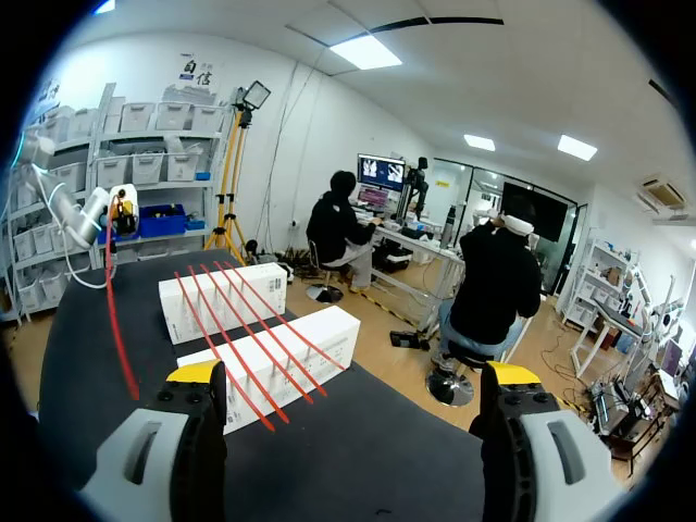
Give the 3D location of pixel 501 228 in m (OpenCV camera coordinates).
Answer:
(0.800, -0.202, 1.046)

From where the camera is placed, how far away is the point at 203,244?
2116mm

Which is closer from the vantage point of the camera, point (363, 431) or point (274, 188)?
point (363, 431)

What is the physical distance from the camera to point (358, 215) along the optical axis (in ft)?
7.399

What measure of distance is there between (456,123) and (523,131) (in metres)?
1.268

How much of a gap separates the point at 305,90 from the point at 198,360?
3.165 metres

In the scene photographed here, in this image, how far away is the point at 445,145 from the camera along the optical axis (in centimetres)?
479.2

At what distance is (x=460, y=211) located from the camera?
5.150 meters

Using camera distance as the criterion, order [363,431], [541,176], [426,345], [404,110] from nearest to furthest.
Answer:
[363,431] → [426,345] → [404,110] → [541,176]

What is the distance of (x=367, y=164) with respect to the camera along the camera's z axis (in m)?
2.456

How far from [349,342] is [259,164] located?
2.555m

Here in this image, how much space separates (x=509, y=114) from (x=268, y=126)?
3.089m

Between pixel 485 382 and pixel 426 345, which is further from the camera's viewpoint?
pixel 426 345

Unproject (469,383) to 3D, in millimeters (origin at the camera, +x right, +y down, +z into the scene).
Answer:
(827, 842, 1345)

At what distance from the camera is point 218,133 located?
4.537 ft

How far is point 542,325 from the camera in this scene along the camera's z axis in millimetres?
2432

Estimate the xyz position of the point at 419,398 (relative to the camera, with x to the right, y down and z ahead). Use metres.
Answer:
(0.414, 0.842, 1.244)

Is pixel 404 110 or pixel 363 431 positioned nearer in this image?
pixel 363 431

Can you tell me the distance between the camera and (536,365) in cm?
157.8

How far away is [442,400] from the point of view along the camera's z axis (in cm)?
121.3

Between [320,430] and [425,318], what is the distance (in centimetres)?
181.3

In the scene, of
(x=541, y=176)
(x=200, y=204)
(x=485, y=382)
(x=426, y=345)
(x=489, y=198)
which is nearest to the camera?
(x=485, y=382)

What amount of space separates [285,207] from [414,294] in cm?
192.9
